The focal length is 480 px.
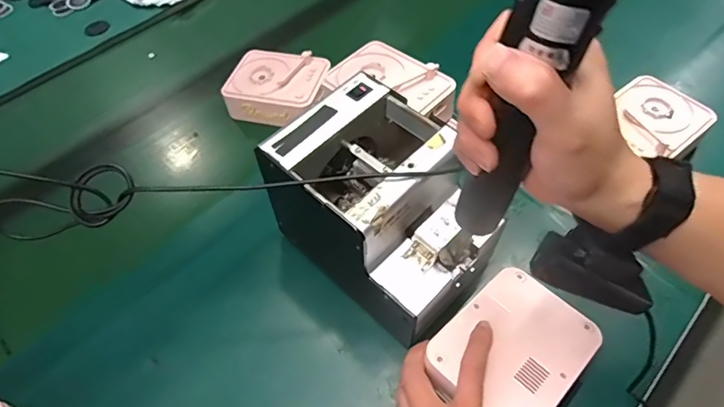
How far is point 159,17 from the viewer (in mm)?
806

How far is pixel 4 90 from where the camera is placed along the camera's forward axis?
2.367ft

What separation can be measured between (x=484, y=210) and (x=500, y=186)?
0.072ft

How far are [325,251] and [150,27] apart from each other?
1.853 feet

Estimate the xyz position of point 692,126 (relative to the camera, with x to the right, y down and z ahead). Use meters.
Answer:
(0.357, -0.083, 0.516)

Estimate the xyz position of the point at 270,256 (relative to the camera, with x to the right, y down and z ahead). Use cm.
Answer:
(-9.4, 5.4, 49.0)

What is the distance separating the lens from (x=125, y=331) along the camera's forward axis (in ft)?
1.530

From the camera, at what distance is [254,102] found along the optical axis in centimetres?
60.4

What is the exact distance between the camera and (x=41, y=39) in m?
0.777

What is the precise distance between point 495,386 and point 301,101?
1.306 feet

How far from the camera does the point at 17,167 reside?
28.90 inches

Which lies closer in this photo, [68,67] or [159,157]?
[159,157]

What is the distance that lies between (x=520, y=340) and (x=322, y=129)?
0.779 feet

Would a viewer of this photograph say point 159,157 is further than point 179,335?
Yes

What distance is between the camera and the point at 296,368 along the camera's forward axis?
0.437 meters

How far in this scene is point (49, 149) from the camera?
2.510 feet

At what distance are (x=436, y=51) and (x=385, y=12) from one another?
6.78 inches

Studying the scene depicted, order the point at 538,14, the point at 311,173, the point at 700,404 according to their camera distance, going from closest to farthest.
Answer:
the point at 538,14
the point at 311,173
the point at 700,404

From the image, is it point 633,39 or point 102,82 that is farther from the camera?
point 633,39

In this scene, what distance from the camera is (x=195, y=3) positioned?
0.828m

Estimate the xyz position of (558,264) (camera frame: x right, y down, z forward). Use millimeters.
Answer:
(127, 39, 309)

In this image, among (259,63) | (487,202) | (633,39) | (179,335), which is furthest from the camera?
(633,39)

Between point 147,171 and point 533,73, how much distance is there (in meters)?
0.584
